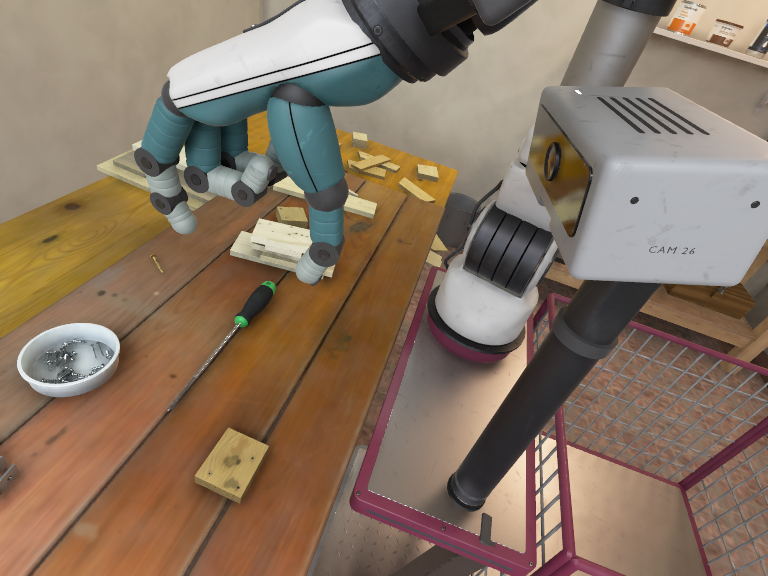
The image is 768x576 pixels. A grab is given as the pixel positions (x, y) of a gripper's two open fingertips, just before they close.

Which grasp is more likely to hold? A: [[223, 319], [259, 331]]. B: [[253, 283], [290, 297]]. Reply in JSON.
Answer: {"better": "A", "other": "off_balance"}

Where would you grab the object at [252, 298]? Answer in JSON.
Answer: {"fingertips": [[233, 312], [260, 324]]}

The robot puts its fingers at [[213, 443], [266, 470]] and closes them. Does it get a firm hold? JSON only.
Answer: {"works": true}

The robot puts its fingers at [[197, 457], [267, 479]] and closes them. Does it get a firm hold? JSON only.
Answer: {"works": true}

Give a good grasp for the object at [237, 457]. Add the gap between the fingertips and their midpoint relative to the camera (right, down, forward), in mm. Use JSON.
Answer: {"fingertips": [[202, 452], [265, 479]], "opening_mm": 75, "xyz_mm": [-160, 190, 456]}

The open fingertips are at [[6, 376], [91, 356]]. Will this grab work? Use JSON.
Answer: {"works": true}

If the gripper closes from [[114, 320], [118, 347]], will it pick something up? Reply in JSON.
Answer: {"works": false, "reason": "finger_hits_object"}

